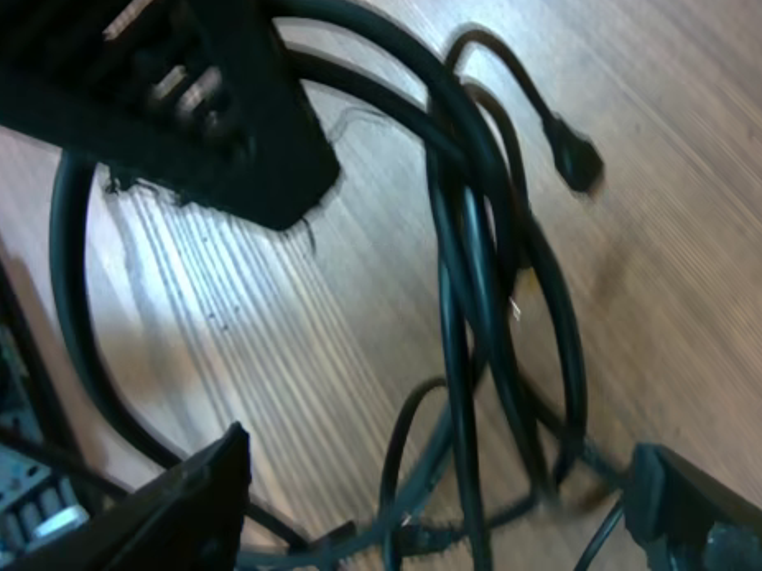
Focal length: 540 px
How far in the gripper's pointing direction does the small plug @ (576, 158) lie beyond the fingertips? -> 25.5 cm.
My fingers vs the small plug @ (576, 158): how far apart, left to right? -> 7.9 cm to the right.
